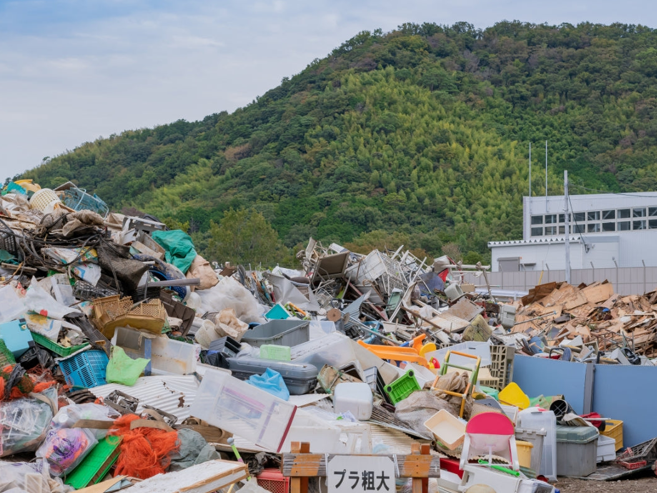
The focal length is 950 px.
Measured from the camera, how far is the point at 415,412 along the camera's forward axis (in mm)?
9969

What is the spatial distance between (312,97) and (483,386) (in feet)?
197

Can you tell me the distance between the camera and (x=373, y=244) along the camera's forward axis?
47.0 metres

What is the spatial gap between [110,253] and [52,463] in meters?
4.26

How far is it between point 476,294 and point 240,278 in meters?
8.60

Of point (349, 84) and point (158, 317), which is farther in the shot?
point (349, 84)

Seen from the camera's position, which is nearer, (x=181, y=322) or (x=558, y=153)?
(x=181, y=322)

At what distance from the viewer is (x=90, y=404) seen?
7.90 meters

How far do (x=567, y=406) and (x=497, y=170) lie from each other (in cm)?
5236

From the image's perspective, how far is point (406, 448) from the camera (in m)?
8.98

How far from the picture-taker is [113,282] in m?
10.9

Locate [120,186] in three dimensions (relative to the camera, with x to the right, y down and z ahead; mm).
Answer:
(-13872, -4003, 63496)

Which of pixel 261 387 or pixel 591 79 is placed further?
pixel 591 79

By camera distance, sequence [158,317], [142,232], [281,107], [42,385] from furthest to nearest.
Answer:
[281,107]
[142,232]
[158,317]
[42,385]

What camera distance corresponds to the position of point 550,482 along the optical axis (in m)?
9.77

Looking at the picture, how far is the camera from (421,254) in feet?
154

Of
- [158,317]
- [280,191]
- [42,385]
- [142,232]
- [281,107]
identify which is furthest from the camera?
[281,107]

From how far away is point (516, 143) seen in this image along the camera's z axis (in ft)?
219

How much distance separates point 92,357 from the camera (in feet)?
29.9

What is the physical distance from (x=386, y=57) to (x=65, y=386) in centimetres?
7064

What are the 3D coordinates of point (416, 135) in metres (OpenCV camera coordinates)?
(6.02, -7.53, 65.02)

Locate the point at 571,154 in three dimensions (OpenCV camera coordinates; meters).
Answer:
(16.64, -6.29, 65.56)

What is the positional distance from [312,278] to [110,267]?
644 centimetres
